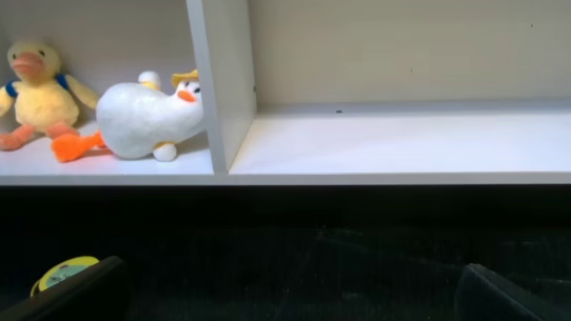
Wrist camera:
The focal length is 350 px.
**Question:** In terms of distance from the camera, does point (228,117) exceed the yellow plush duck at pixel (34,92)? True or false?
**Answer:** false

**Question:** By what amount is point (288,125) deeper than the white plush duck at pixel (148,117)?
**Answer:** approx. 8.0 centimetres

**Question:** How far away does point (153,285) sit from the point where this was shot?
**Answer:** approx. 30.7 centimetres

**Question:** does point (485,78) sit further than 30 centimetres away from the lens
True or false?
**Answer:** true

